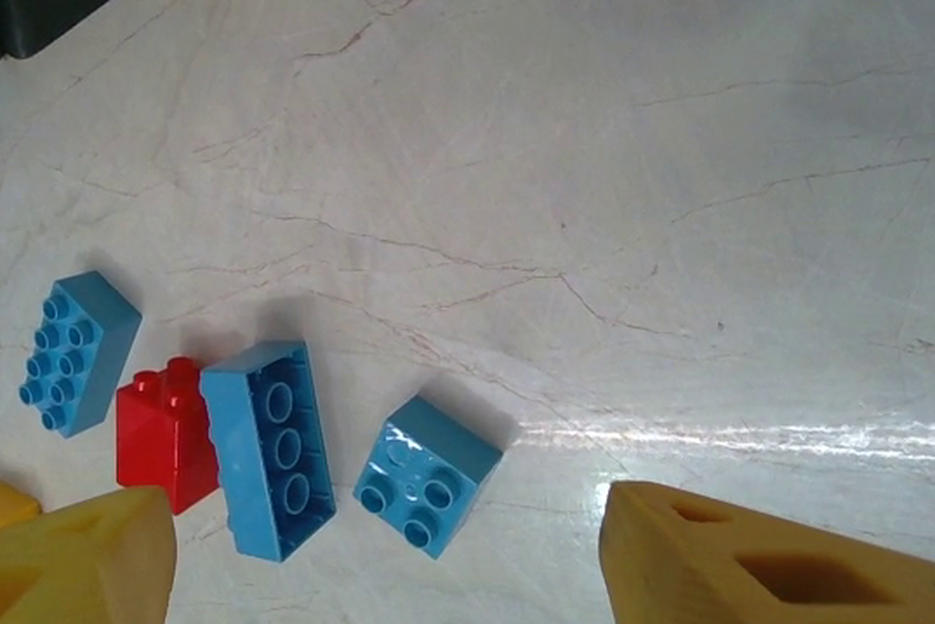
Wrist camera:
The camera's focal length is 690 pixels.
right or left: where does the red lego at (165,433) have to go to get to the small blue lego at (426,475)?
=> right
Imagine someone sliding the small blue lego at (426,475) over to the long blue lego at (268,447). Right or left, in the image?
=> left
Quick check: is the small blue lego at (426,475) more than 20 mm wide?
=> yes
